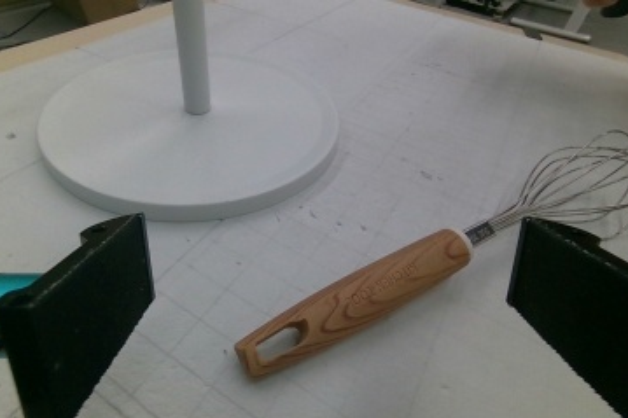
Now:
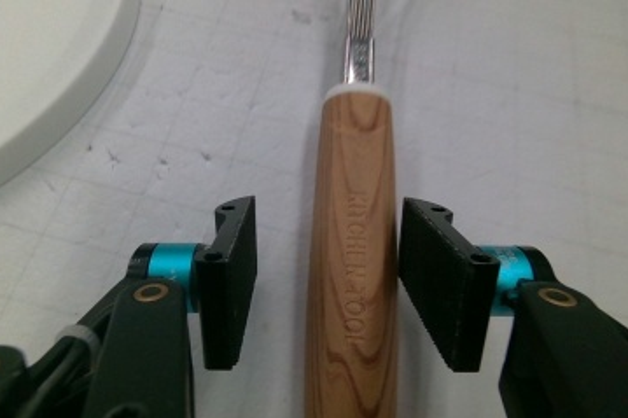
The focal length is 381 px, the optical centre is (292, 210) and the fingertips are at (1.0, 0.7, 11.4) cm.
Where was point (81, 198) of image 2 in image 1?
[293, 228]
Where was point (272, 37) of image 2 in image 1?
[407, 181]
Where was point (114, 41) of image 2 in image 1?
[324, 162]
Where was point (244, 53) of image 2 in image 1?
[390, 185]
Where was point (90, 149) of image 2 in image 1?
[300, 207]
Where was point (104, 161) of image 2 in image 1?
[307, 215]
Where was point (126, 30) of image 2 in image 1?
[329, 159]
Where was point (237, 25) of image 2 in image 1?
[388, 171]
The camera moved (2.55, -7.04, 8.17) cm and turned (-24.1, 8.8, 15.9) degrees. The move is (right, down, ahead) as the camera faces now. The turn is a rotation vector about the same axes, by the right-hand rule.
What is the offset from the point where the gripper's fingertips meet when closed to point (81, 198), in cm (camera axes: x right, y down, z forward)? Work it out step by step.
In image 1: (293, 228)
Lens distortion: small
Corrected for the turn = (293, 228) rotated by (24.1, -8.8, -15.9) degrees = (213, 70)
Shift in x = 213 − 81 = 132 px
Pixels from centre = 213 − 292 = -79 px
Depth = (focal length × move right − pixels from centre × move ahead) ÷ shift = (381 × 2.55 − (-79) × 8.17) ÷ 132 = (971.55 − (-645.43)) ÷ 132 = 1616.98 ÷ 132 = 12.2 cm
Right of the camera = (x − centre x) × depth ÷ focal length = (81 − 292) × 12.2 ÷ 381 = -6.8 cm
Down from the camera = (y − centre y) × depth ÷ focal length = (198 − 210) × 12.2 ÷ 381 = -0.4 cm
From the fingertips = (right, down, depth) − fingertips = (-6.8, -0.4, 12.2) − (1.0, 0.7, 11.4) = (-7.8, -1.1, 0.8) cm
Would closing now pinch that exact spot? no
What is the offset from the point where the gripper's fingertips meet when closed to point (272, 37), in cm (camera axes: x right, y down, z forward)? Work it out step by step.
In image 1: (407, 181)
Lens distortion: small
Corrected for the turn = (407, 181) rotated by (24.1, -8.8, -15.9) degrees = (320, -18)
Shift in y = -18 − 37 = -55 px
Pixels from centre = -18 − 210 = -228 px
Depth = (focal length × move down − pixels from centre × move ahead) ÷ shift = (381 × (-7.04) − (-228) × 8.17) ÷ (-55) = (-2682.24 − (-1862.76)) ÷ (-55) = -819.48 ÷ (-55) = 14.9 cm
Right of the camera = (x − centre x) × depth ÷ focal length = (272 − 292) × 14.9 ÷ 381 = -0.8 cm
Down from the camera = (y − centre y) × depth ÷ focal length = (37 − 210) × 14.9 ÷ 381 = -6.8 cm
From the fingertips = (right, down, depth) − fingertips = (-0.8, -6.8, 14.9) − (1.0, 0.7, 11.4) = (-1.8, -7.5, 3.5) cm
Would closing now pinch that exact spot? no
